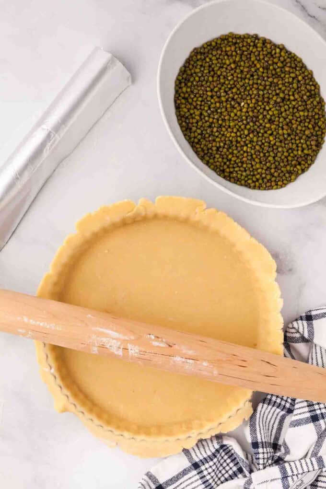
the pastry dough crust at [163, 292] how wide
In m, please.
Around 0.267 m.

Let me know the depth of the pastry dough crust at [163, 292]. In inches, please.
Around 33.1 in.

